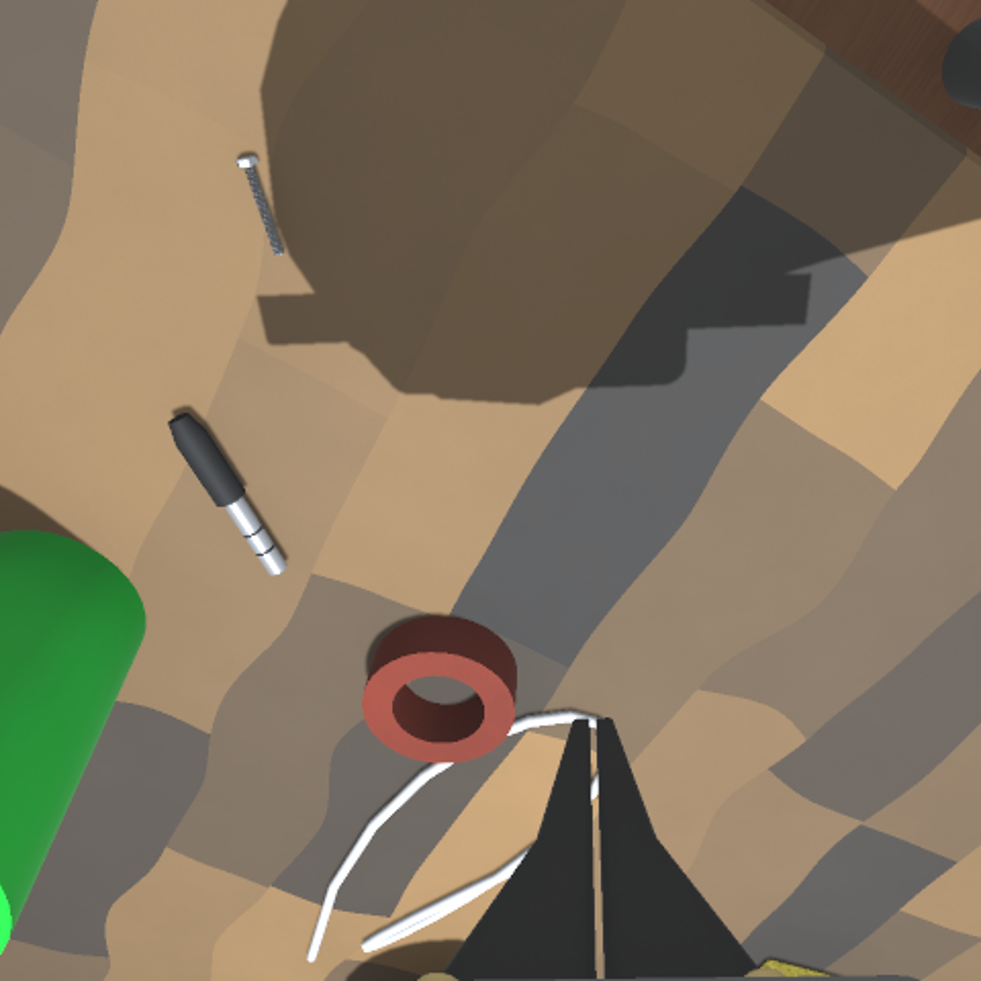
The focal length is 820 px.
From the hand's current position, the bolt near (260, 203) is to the left.
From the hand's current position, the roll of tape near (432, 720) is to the left.
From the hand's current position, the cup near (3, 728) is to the left.
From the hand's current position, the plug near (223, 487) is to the left.
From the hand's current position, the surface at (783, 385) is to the right.
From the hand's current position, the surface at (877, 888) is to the right.
